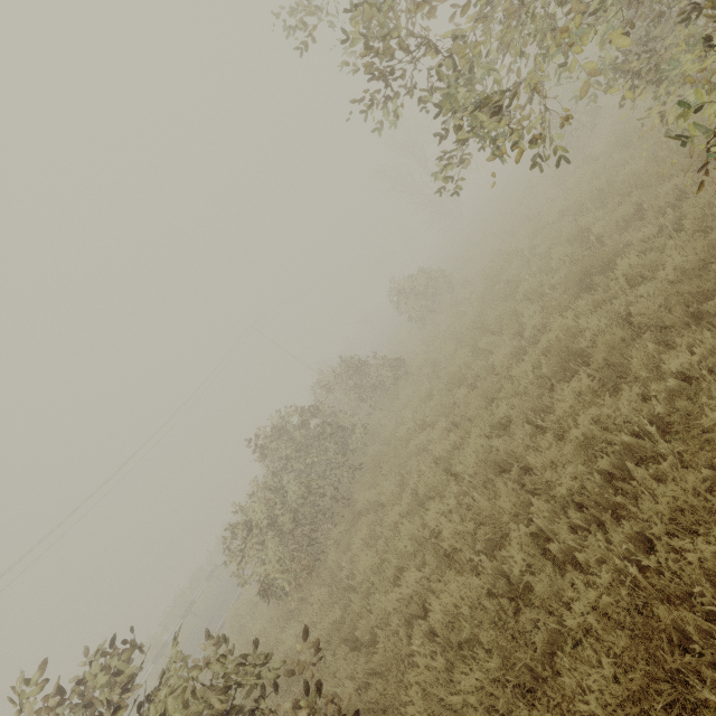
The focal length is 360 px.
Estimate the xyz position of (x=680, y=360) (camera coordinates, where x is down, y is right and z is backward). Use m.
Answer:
(0.03, 3.50, -3.88)

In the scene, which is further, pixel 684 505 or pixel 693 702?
pixel 684 505

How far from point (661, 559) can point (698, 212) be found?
200 inches

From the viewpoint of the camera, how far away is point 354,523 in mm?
9195

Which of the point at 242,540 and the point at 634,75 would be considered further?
the point at 242,540

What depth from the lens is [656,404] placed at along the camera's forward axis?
3928mm

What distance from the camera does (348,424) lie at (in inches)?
482

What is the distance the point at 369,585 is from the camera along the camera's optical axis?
6.59 m

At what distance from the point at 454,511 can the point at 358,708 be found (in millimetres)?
2681

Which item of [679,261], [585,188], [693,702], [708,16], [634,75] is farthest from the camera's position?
[585,188]

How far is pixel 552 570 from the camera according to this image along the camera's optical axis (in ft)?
12.0

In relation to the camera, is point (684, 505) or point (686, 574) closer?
point (686, 574)

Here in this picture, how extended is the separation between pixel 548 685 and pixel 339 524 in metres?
7.11

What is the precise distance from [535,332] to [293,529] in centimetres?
800

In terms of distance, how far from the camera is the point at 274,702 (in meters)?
6.10

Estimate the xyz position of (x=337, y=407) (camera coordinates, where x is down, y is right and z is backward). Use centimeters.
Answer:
(245, -102, -1761)

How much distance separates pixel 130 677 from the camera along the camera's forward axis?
13.5ft

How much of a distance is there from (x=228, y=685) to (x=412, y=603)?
8.88 ft

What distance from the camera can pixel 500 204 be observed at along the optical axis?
22109mm

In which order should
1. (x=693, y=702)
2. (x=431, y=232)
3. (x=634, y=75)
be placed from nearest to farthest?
1. (x=693, y=702)
2. (x=634, y=75)
3. (x=431, y=232)

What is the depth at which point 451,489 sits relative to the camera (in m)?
6.08

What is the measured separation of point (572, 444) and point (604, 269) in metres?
4.04
